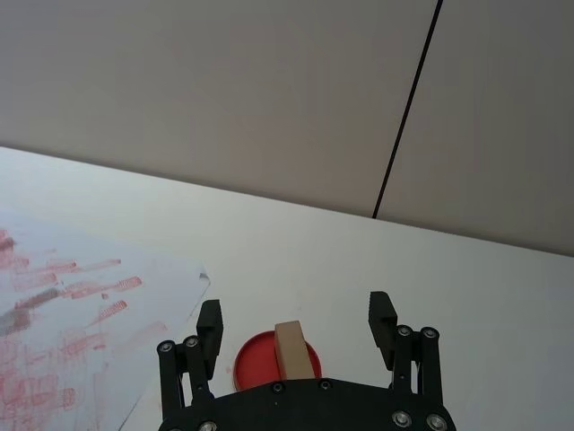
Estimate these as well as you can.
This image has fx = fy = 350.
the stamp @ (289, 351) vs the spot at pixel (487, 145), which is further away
The spot at pixel (487, 145)
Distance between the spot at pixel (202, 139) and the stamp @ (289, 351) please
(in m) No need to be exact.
0.29 m
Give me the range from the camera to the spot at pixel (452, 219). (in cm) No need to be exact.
45 cm
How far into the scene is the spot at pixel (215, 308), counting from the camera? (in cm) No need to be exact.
16 cm
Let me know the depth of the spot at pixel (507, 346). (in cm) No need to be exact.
31 cm
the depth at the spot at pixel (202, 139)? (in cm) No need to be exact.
44 cm
